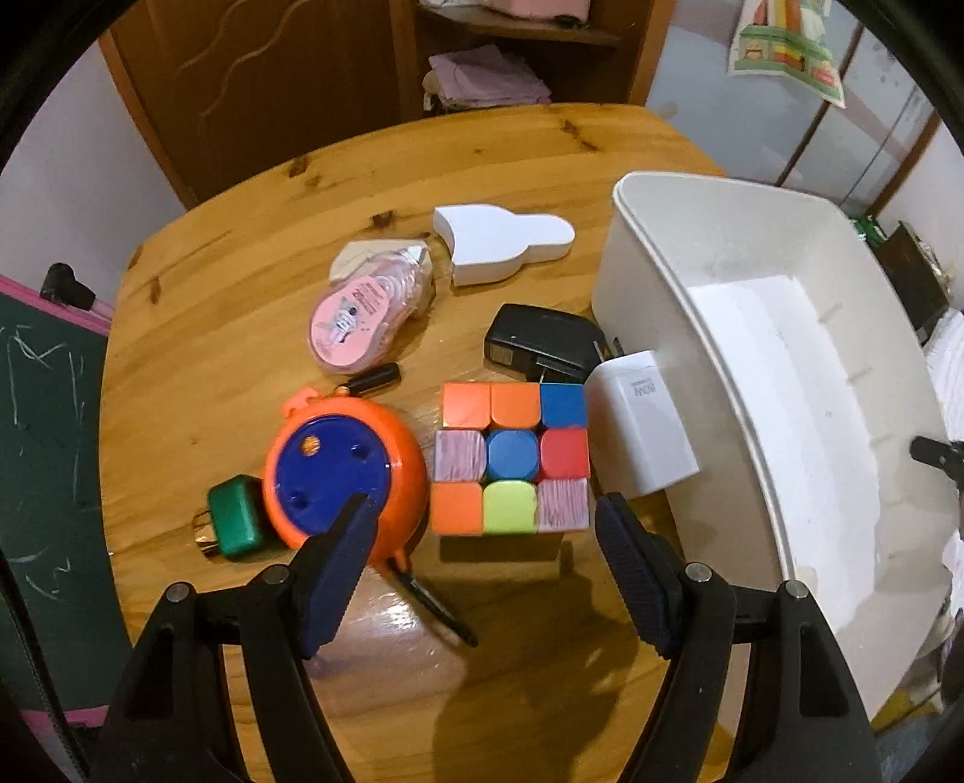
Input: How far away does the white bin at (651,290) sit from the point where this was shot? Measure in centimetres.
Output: That's 13 centimetres.
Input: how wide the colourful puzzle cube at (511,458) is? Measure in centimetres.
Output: 5 centimetres wide.
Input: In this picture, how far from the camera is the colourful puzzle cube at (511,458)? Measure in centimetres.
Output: The depth is 12 centimetres.
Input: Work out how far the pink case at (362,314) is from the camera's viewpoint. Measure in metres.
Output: It's about 0.17 metres away.
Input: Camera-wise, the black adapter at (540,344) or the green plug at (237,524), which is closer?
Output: The green plug is closer to the camera.
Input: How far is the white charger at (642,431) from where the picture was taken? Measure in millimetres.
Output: Looks like 132 millimetres.
